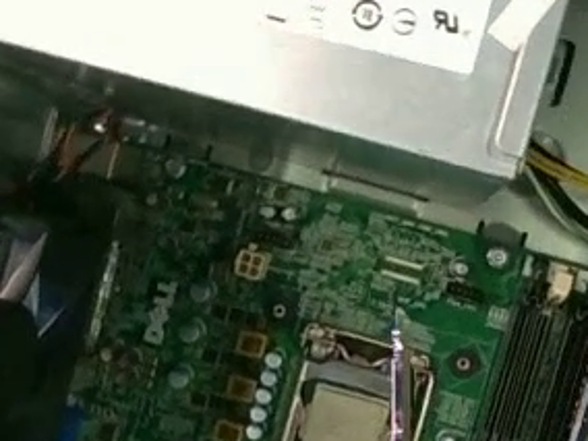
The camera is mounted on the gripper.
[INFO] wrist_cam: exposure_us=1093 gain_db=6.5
> what's the real distance the spot at pixel 230,390 to the spot at pixel 313,290
Answer in a sentence.
The spot at pixel 313,290 lies at a distance from the spot at pixel 230,390 of about 5.0 cm.
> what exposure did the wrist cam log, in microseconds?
The wrist cam logged an exposure of 1093 microseconds.
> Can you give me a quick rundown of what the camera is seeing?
It's the inside of an open desktop computer, with a green Dell motherboard filling much of the view. A silver metal box with a white label runs across the top, and the CPU socket is at the bottom, right of centre. Black memory slots are at the lower right, and some cables show at the edges.
> Distance between the processor socket seen at 340,435 and the point seen at 582,425 please
Answer in a sentence.
From the processor socket seen at 340,435 to the point seen at 582,425 it is 9.1 cm.
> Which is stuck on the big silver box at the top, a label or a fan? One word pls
Label
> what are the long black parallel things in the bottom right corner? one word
Slots
> Under 20 cm from the camera, the point seen at 582,425?
No
> Which is at less depth: the processor socket seen at 340,435 or the spot at pixel 104,77? Answer in a sentence.
Between the processor socket seen at 340,435 and the spot at pixel 104,77, the one that comes first in depth is the spot at pixel 104,77.
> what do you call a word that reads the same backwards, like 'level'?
A word that reads the same in both directions is called a palindrome.
